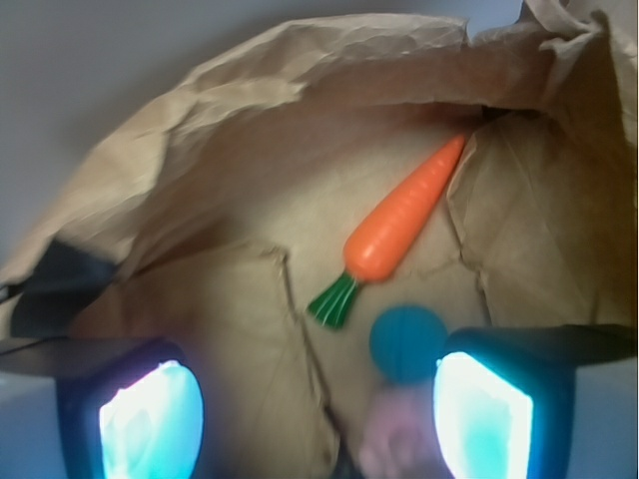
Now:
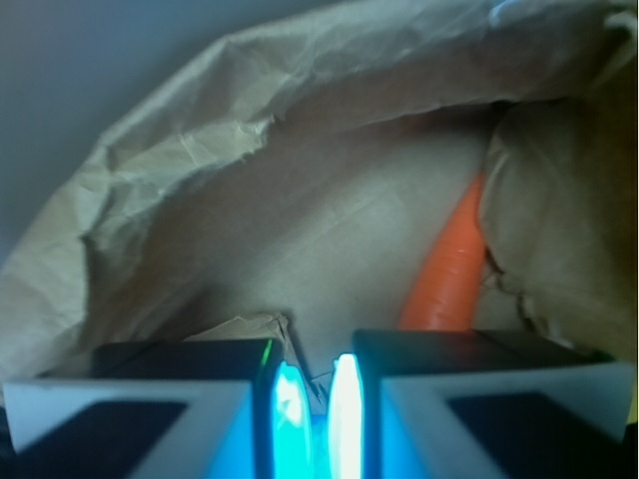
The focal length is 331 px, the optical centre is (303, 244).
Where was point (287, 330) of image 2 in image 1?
[282, 263]
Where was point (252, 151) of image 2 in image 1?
[290, 101]
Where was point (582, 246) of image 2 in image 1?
[536, 242]
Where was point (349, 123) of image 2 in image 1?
[363, 100]
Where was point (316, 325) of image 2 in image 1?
[307, 265]
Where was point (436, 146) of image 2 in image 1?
[432, 138]
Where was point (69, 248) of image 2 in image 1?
[154, 138]
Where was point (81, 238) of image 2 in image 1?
[165, 132]
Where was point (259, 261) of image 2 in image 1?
[271, 204]
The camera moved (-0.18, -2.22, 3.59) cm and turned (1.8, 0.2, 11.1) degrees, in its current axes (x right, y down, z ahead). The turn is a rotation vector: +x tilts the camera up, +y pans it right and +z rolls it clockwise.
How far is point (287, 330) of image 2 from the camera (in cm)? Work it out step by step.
Match in image 1: (282, 263)
Lens distortion: small
Corrected for the turn = (282, 263) rotated by (-1.8, -0.2, -11.1) degrees = (286, 277)
Parallax in y = 277 - 330 = -53 px
Pixels from centre = 277 - 244 = 33 px
Depth = (focal length · move down - pixels from centre · move ahead) / parallax = (331 · (-2.22) - 33 · 3.59) / (-53) = (-734.82 - 118.47) / (-53) = -853.29 / (-53) = 16.1 cm
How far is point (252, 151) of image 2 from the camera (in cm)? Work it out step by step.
Match in image 1: (290, 101)
Lens distortion: small
Corrected for the turn = (290, 101) rotated by (-1.8, -0.2, -11.1) degrees = (263, 118)
Parallax in y = 118 - 151 = -33 px
Pixels from centre = 118 - 244 = -126 px
Depth = (focal length · move down - pixels from centre · move ahead) / parallax = (331 · (-2.22) - (-126) · 3.59) / (-33) = (-734.82 - (-452.34)) / (-33) = -282.48 / (-33) = 8.6 cm
